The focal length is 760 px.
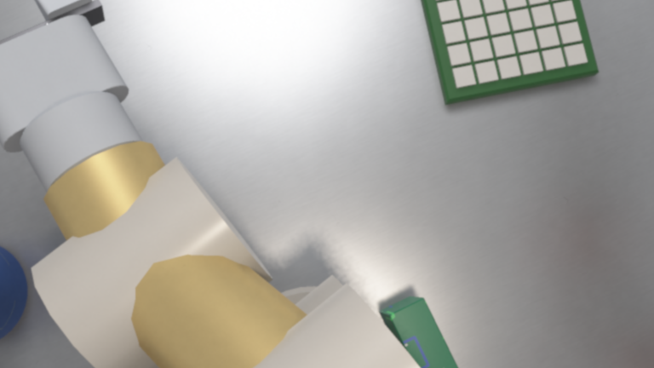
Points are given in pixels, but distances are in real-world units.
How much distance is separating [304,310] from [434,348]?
0.14m

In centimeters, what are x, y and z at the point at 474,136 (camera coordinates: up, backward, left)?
(3.9, -62.9, -12.3)

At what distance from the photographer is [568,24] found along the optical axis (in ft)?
2.06

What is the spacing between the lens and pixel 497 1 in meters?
0.63

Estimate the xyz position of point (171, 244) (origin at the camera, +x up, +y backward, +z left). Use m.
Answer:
(-0.033, -0.414, 0.085)

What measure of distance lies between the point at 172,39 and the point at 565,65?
326 millimetres

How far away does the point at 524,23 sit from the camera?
0.62 meters

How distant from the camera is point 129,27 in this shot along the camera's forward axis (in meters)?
0.63

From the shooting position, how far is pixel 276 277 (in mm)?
609

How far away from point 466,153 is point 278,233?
0.17 m

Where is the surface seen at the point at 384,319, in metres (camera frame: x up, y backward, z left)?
(-0.106, -0.589, -0.045)

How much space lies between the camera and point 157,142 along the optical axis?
62.0 centimetres

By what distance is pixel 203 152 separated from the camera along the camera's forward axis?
0.62 meters

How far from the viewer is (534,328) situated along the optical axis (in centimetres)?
60.9

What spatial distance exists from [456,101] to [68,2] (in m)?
0.31

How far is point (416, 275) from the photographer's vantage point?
0.61 meters

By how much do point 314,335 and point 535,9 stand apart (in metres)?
0.40

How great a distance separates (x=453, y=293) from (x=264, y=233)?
0.526ft
